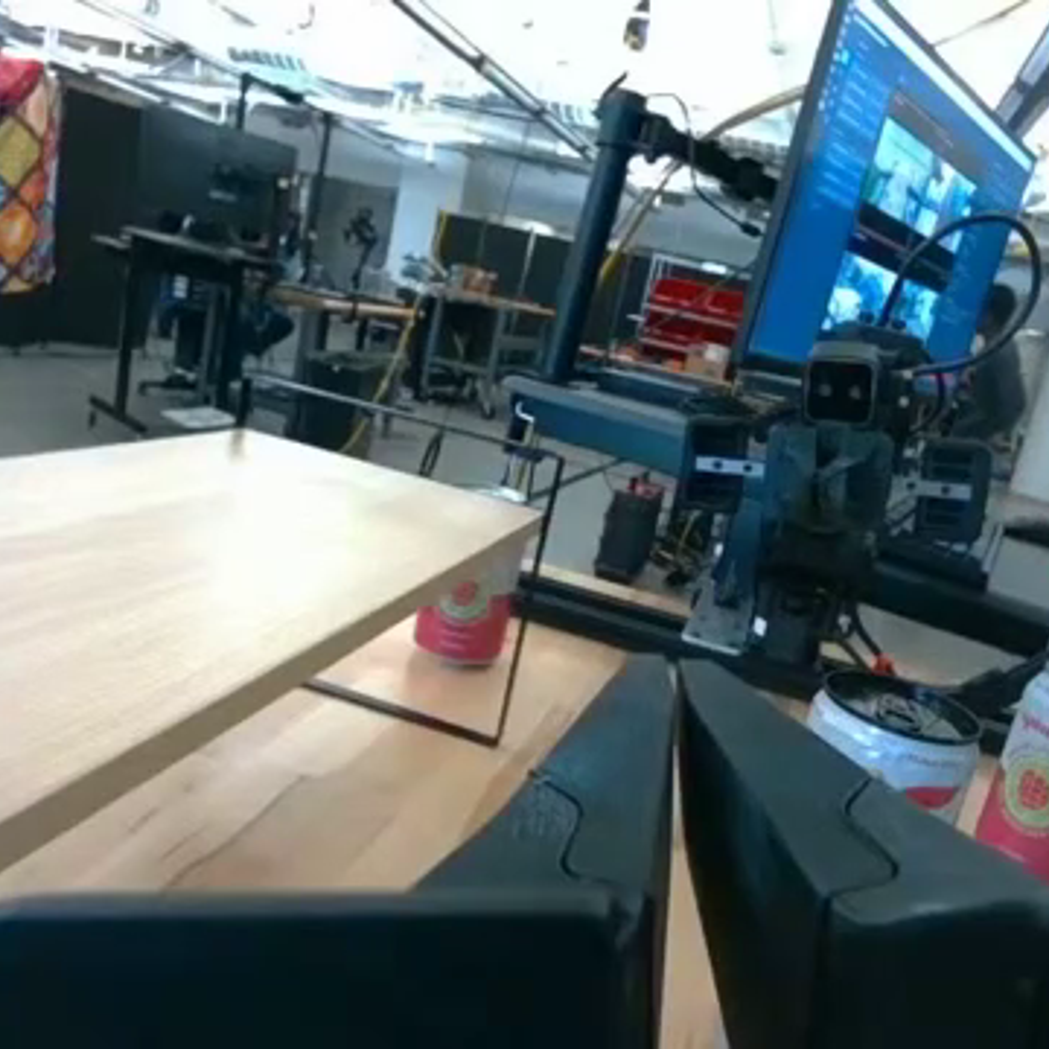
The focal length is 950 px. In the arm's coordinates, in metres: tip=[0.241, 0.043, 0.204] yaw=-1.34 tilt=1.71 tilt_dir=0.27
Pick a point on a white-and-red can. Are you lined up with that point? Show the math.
White-and-red can: pixel (887, 724)
Going straight down, the gripper lands: below the image
Gap right in the image ≈ 0.102 m
Gap up in the image ≈ 0.187 m
Image right, in the arm's axes = (cos(yaw), sin(yaw)) = (cos(-1.34), sin(-1.34)) = (0.229, -0.973)
Image up, in the arm's axes = (-sin(yaw), cos(yaw)) = (0.973, 0.229)
Move = gap right × image right + gap up × image up = 0.102 × (0.229, -0.973) + 0.187 × (0.973, 0.229) = (0.205, -0.056) m
Goal = tip + move = (0.241, 0.043) + (0.205, -0.056) = (0.446, -0.013) m
Distance to move = √(0.205² + (-0.056)²) = 0.213 m
Lined up (within 0.02 m)? 0.213 ≥ 0.02, so no
